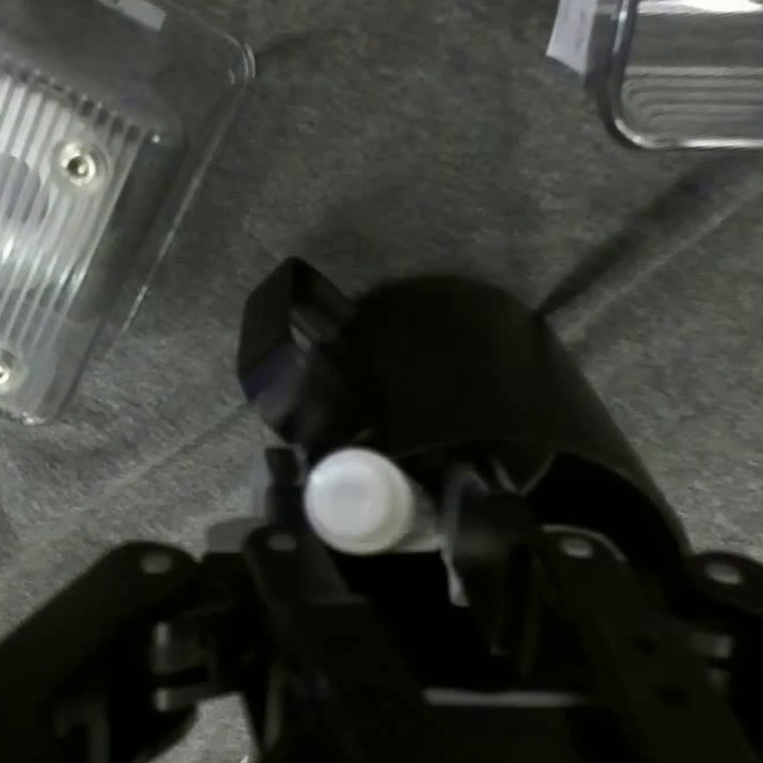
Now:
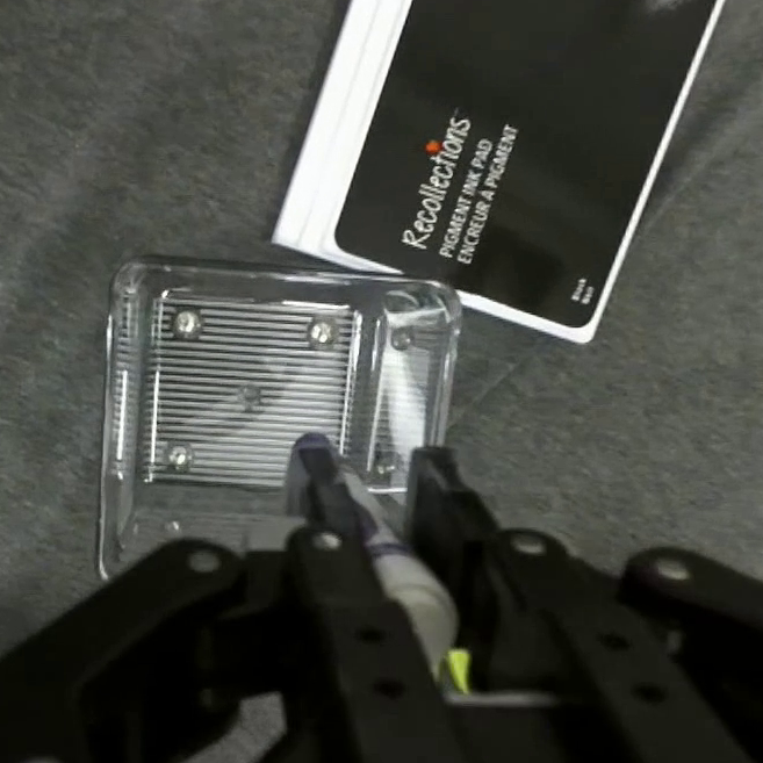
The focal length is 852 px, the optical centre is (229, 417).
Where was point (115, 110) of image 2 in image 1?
out of view
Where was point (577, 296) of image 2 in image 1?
out of view
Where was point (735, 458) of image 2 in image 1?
out of view
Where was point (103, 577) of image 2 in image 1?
[499, 178]
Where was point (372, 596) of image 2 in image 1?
on the gripper
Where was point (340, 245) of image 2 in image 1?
out of view
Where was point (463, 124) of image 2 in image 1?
out of view
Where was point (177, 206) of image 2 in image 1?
out of view
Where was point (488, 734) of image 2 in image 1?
on the gripper
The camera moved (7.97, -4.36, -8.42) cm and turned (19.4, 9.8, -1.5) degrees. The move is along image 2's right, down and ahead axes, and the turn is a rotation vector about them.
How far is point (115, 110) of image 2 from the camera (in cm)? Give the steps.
In image 1: out of view, so can't triangulate
Estimated depth: about 30.1 cm
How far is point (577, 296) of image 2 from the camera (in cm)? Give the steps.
In image 1: out of view, so can't triangulate
Estimated depth: about 30.6 cm
